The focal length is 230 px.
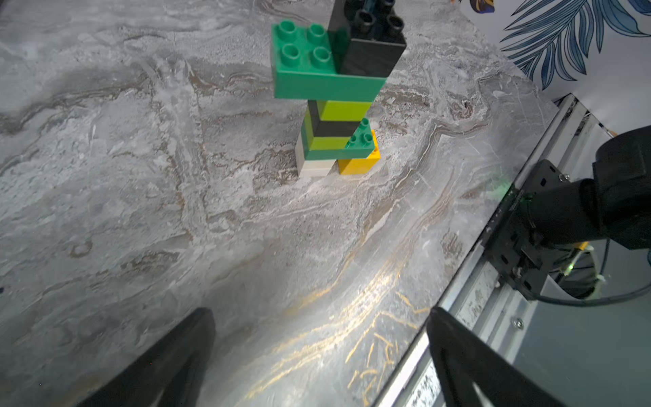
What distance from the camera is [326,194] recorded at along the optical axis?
0.794ft

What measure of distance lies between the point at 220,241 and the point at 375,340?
16.4 cm

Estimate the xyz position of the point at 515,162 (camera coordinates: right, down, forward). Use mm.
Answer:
(284, -43, 333)

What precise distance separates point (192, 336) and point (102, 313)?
0.481 ft

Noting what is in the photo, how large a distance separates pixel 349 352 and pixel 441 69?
1.256 feet

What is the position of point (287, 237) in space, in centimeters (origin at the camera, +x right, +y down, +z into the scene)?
(-3.2, 3.9, 21.8)

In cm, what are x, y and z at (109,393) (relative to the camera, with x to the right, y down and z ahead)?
(-5.3, 4.7, 5.7)

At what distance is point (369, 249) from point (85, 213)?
0.817 ft

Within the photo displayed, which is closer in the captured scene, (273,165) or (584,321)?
(273,165)

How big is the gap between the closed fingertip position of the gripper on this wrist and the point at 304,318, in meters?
0.118

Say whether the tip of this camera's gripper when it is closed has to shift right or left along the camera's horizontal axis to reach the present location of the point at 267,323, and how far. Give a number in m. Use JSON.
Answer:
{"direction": "left", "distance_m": 0.046}

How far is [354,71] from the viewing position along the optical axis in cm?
12.2

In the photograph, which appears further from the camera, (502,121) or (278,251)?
(502,121)

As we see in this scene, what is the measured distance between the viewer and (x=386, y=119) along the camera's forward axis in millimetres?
295

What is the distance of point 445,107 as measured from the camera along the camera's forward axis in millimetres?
330

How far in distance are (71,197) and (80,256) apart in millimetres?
46

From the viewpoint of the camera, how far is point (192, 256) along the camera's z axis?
0.194 metres

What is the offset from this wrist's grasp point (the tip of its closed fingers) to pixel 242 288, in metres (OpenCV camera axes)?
(-0.068, 0.025, 0.100)

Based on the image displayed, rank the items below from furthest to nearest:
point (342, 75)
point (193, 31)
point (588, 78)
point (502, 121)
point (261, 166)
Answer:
point (588, 78) → point (502, 121) → point (193, 31) → point (261, 166) → point (342, 75)

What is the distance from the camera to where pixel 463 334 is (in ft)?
0.254

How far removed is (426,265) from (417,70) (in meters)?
0.262

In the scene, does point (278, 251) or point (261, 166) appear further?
point (261, 166)

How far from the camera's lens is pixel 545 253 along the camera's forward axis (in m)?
0.274

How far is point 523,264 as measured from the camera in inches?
10.36

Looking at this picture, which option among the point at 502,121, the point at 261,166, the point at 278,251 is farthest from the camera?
the point at 502,121

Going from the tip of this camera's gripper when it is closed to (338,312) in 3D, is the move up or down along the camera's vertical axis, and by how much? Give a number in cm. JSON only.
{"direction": "down", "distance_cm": 5.1}

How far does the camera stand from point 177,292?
0.601 ft
